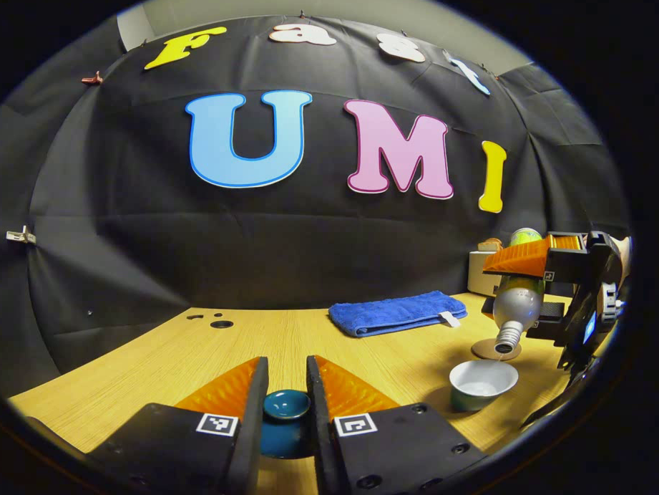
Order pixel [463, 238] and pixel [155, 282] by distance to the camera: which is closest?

pixel [155, 282]

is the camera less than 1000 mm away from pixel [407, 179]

yes

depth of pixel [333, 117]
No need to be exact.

524 mm

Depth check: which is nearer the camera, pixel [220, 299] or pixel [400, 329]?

pixel [400, 329]

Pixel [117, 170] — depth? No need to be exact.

384 mm

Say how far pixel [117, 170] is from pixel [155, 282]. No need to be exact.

380 mm

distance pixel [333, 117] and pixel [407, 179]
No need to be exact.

280 mm

